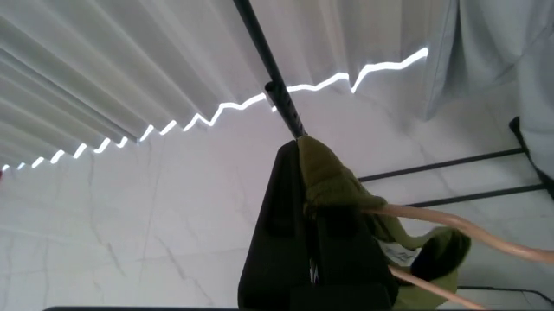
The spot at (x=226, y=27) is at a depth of 109.1 cm.
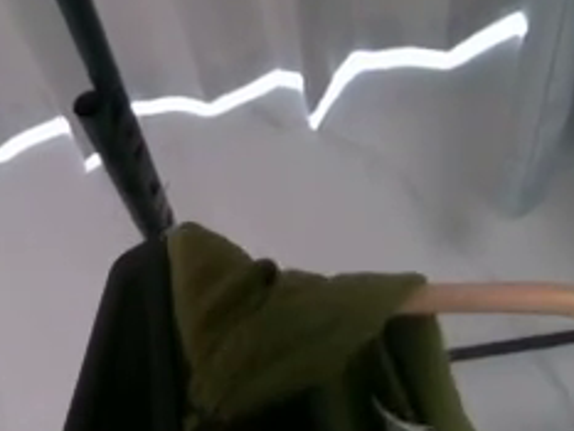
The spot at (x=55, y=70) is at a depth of 131.3 cm.
